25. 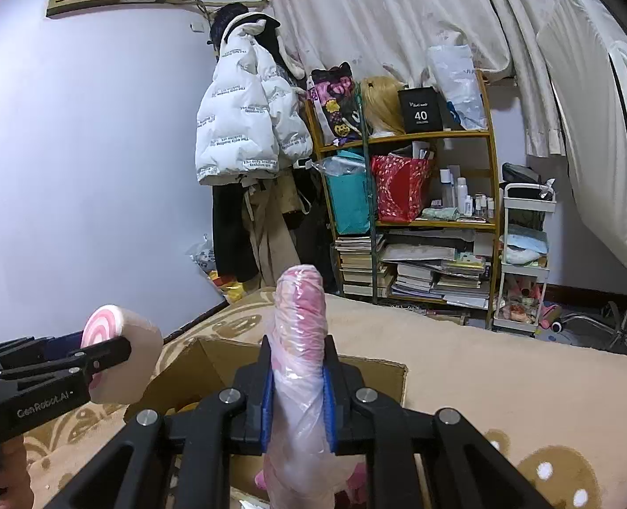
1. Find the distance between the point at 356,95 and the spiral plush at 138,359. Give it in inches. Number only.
42.0
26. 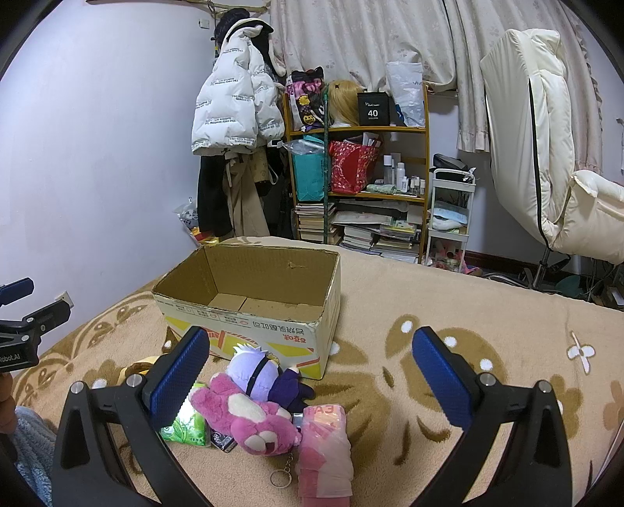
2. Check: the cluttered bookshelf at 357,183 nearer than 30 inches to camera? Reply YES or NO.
NO
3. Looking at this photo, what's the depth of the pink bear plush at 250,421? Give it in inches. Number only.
7.5
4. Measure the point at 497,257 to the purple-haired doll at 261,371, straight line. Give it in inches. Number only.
57.6
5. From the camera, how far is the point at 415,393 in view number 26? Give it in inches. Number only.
9.6
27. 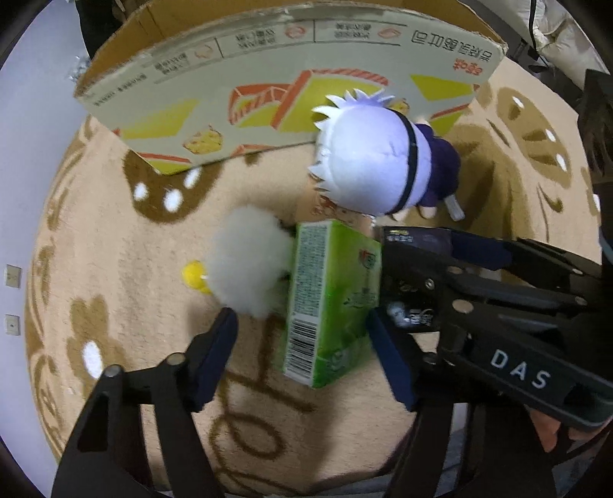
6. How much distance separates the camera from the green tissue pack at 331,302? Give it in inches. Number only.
3.7
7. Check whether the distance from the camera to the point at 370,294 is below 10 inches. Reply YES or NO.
YES
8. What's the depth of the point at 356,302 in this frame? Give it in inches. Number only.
4.1
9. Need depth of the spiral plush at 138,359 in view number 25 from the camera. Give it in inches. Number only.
6.6
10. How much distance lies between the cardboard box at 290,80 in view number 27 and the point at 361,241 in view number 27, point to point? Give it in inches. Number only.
3.5
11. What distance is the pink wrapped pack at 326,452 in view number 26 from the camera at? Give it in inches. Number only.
7.1
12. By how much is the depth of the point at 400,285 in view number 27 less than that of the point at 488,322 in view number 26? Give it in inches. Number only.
7.7
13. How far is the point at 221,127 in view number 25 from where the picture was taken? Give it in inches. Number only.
32.8
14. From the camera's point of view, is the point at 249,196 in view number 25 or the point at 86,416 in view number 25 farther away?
point at 249,196 in view number 25
